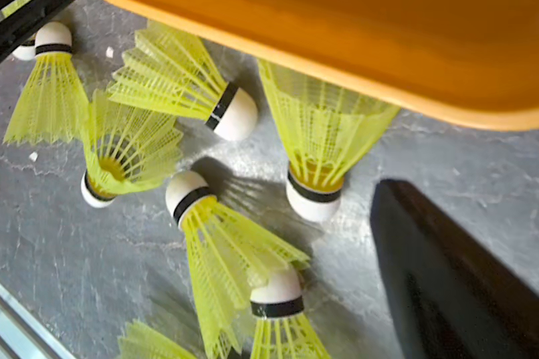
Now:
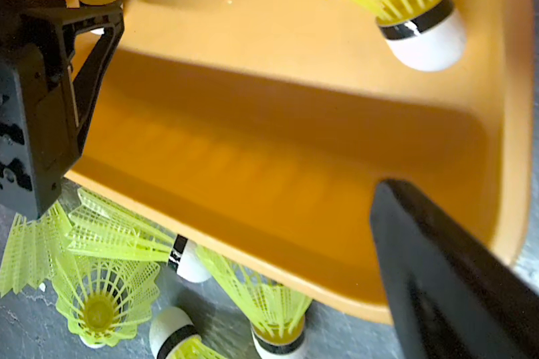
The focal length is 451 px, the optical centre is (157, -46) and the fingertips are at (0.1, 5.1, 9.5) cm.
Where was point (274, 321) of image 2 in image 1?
[327, 162]
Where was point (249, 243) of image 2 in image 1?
[338, 64]
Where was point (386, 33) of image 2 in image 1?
out of view
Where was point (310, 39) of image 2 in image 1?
out of view
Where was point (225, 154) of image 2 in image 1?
[290, 18]
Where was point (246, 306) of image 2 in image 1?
[297, 146]
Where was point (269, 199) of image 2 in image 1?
[348, 47]
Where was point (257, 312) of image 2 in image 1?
[308, 152]
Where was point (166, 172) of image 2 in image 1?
[238, 19]
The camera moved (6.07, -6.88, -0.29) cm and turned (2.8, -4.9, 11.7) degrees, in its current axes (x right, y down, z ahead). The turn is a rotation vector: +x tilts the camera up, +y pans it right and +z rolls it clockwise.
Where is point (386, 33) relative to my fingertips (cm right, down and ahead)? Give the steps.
Same point in image 1: out of view, so can't triangulate
Estimated depth ≈ 16.6 cm
Right of the camera ≈ 8.5 cm
Down from the camera ≈ 2.7 cm
Offset = (right, down, depth) - fingertips = (8.5, 2.7, 16.6) - (0.1, 5.1, 9.5) = (8.4, -2.4, 7.1) cm
Between the fingers? no
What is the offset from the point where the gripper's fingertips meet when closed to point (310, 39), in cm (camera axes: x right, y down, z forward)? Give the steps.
Same point in image 1: out of view, so can't triangulate
Estimated depth ≈ 20.9 cm
Right of the camera ≈ 7.1 cm
Down from the camera ≈ 3.7 cm
Offset = (right, down, depth) - fingertips = (7.1, 3.7, 20.9) - (0.1, 5.1, 9.5) = (7.0, -1.4, 11.4) cm
Between the fingers? no
